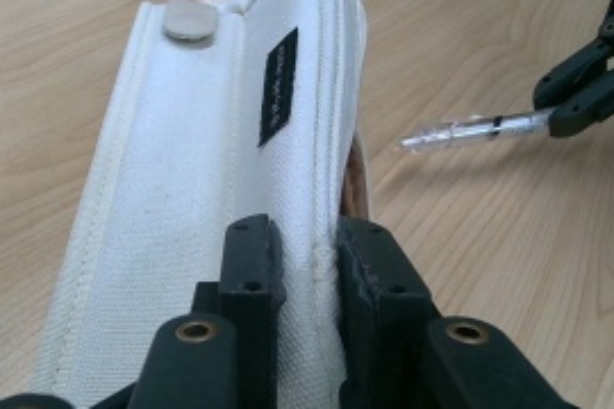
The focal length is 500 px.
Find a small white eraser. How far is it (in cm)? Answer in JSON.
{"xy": [189, 21], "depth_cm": 23.2}
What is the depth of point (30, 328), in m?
0.170
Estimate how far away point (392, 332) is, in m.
0.082
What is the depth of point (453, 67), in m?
0.309
